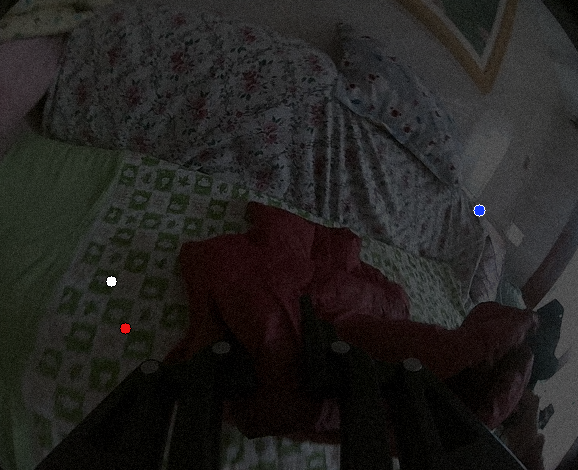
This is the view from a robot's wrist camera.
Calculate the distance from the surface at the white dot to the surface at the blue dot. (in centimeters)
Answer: 127.2
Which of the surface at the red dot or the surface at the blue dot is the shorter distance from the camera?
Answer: surface at the red dot
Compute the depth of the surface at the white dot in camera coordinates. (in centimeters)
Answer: 26.9
